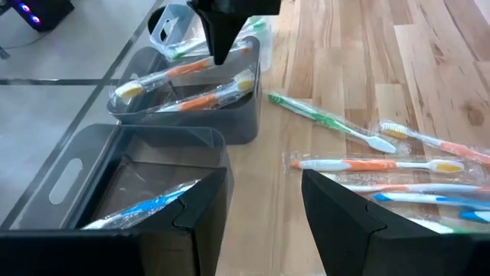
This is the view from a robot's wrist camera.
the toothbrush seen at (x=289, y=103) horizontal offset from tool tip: 5.4cm to the right
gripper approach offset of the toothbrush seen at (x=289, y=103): 27.8cm
